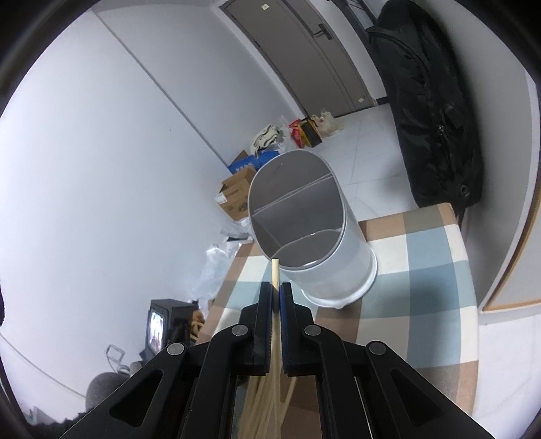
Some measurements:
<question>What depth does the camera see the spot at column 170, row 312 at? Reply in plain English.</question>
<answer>Seen from the camera, the spot at column 170, row 312 lies at a depth of 16.1 centimeters.</answer>
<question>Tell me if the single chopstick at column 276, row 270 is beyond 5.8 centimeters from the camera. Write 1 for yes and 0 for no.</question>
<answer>1</answer>
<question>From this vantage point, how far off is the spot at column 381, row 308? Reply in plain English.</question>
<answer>The distance between the lens and the spot at column 381, row 308 is 21.5 centimeters.</answer>
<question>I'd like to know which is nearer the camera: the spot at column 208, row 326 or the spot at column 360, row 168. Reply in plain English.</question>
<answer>Weighing the spot at column 208, row 326 against the spot at column 360, row 168 for camera distance, the nearer is the spot at column 208, row 326.</answer>
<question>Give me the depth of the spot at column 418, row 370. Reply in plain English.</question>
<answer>The distance from the camera to the spot at column 418, row 370 comes out to 13.9 centimeters.</answer>
